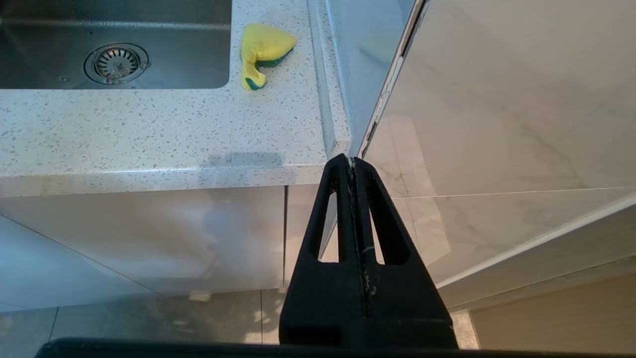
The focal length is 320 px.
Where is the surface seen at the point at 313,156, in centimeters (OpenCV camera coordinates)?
(-0.6, -2.4, 30.5)

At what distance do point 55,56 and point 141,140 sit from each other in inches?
19.51

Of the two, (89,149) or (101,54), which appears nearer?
(89,149)

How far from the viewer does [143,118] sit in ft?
1.004

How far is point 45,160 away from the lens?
0.276 meters

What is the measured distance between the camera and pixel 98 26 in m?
0.645

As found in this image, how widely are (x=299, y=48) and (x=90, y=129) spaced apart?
0.751ft

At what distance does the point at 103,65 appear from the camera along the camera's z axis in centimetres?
60.0

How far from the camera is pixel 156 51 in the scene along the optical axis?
2.061 feet

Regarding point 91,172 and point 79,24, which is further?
point 79,24

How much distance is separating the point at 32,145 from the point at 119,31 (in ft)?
1.572

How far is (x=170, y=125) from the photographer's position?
0.305 m

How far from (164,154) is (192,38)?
0.470m

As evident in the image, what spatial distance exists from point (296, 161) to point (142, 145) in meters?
0.141

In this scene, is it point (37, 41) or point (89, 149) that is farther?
point (37, 41)

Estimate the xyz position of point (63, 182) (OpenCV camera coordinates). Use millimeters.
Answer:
(-224, 0, 278)

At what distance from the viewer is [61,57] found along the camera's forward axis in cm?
60.2

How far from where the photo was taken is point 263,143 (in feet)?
1.002

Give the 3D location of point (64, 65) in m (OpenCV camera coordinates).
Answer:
(-0.477, -0.219, 0.594)

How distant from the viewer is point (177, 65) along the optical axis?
61.6cm
